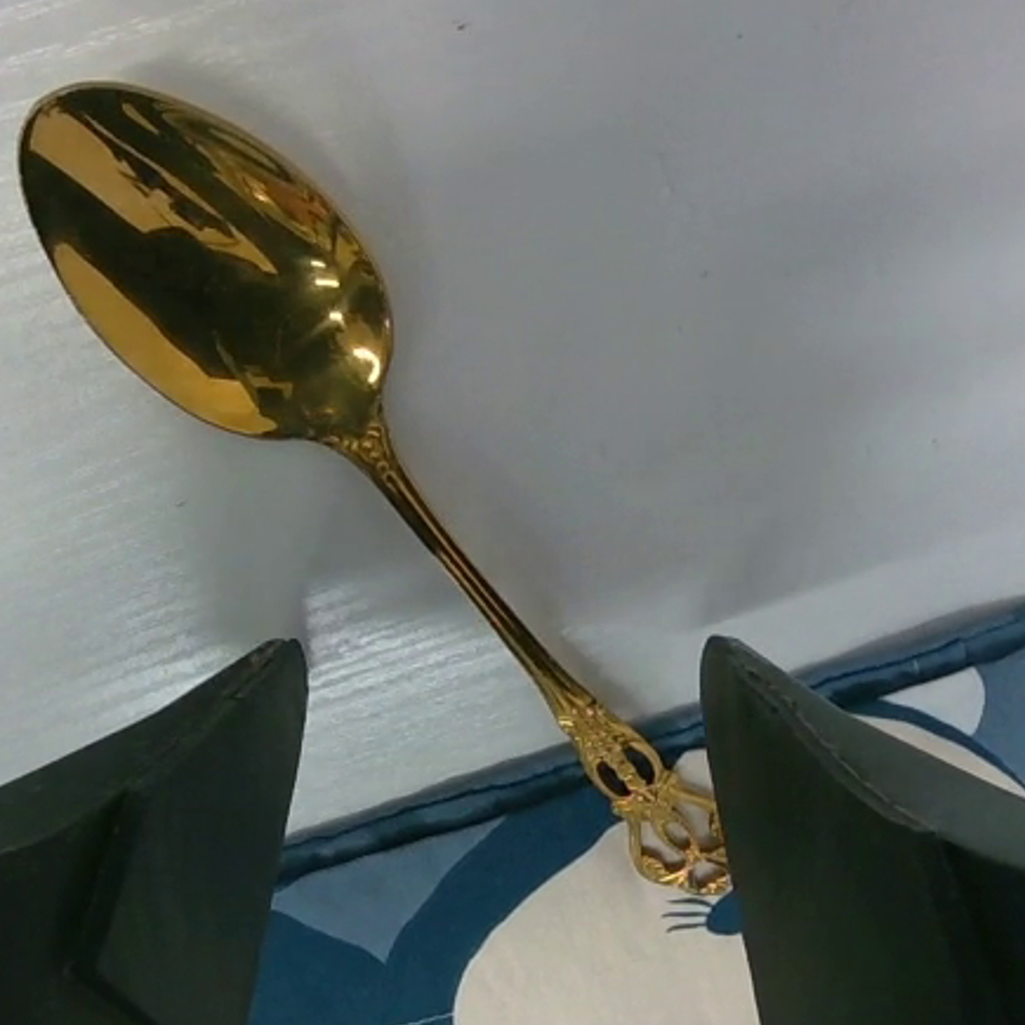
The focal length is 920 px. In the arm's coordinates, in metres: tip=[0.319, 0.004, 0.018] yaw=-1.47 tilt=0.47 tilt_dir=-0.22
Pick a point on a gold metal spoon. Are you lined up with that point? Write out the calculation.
Gold metal spoon: pixel (206, 260)
Where the gripper would land: (493, 647)
Gap right in the image ≈ -0.036 m
Gap up in the image ≈ 0.066 m
Image right, in the arm's axes = (cos(yaw), sin(yaw)) = (cos(-1.47), sin(-1.47)) = (0.101, -0.995)
Image up, in the arm's axes = (-sin(yaw), cos(yaw)) = (0.995, 0.101)
Move = gap right × image right + gap up × image up = -0.036 × (0.101, -0.995) + 0.066 × (0.995, 0.101) = (0.062, 0.042) m
Target = tip + move = (0.319, 0.004) + (0.062, 0.042) = (0.381, 0.046) m
Length of the move = √(0.062² + 0.042²) = 0.075 m
Lined up (within 0.02 m)? 0.075 ≥ 0.02, so no
